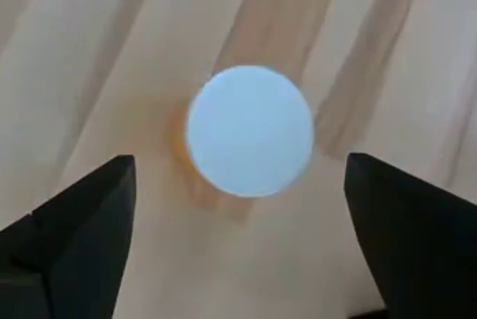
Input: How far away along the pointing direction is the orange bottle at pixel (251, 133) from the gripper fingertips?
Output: Around 3.8 centimeters forward.
